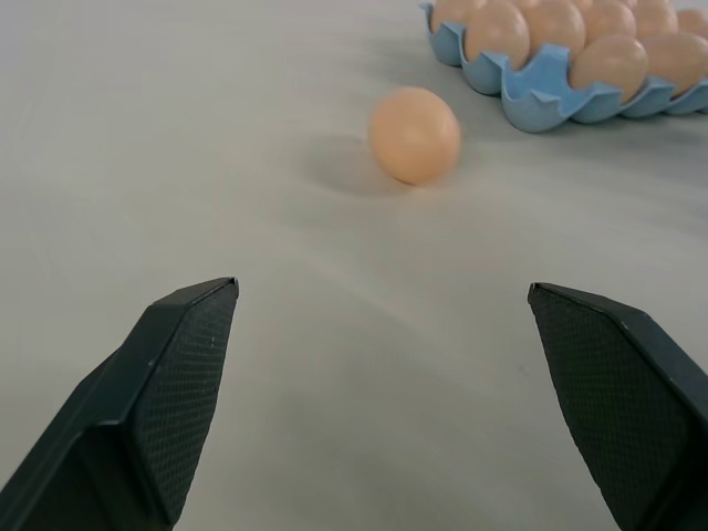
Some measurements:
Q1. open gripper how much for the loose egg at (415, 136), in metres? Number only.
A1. 0.041

